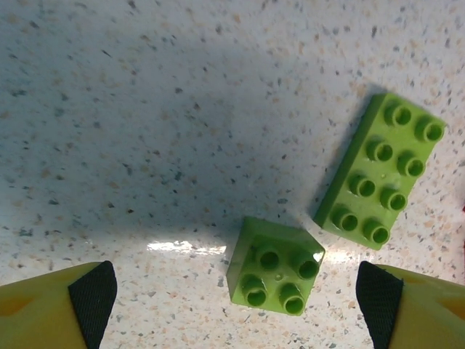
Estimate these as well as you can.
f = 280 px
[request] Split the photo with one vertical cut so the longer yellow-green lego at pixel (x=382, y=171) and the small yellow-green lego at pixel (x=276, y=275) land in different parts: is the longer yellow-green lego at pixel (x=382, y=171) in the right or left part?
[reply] right
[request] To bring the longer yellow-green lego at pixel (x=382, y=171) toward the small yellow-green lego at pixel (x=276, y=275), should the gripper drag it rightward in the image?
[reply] no
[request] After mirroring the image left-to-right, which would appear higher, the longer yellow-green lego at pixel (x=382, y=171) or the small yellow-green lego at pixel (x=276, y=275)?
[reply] the longer yellow-green lego
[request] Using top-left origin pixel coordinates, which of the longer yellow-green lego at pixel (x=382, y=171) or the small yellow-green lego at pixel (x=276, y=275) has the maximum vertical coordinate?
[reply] the small yellow-green lego
